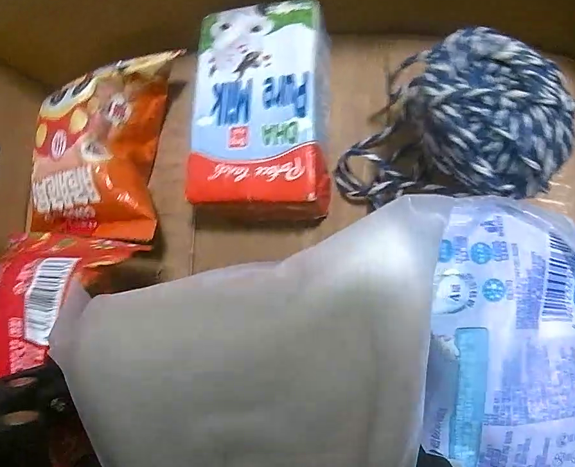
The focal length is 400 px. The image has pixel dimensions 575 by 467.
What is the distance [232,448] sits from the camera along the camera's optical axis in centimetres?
7.8

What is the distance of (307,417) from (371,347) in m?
0.02

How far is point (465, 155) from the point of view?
10.1cm

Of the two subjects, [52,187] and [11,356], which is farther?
[52,187]

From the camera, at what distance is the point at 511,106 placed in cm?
9.1

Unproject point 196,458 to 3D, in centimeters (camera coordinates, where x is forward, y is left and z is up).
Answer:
(7.9, 2.1, -5.1)

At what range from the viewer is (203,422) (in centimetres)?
7.9

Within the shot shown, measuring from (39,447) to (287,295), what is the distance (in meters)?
0.07

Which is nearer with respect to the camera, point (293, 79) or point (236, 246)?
point (293, 79)

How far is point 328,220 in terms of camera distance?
148 mm

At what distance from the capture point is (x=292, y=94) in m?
0.13

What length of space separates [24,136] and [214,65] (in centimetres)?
13.5

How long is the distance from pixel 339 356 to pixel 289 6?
0.12 metres

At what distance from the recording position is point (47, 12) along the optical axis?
0.445 feet

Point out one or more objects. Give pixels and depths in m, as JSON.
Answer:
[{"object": "milk carton", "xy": [258, 122], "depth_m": 0.128}, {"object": "white tissue pack", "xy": [265, 391], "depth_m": 0.079}]

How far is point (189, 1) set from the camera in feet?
0.47

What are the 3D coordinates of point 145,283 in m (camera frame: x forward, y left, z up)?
(0.161, 0.061, -0.020)

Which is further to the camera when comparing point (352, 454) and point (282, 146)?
point (282, 146)
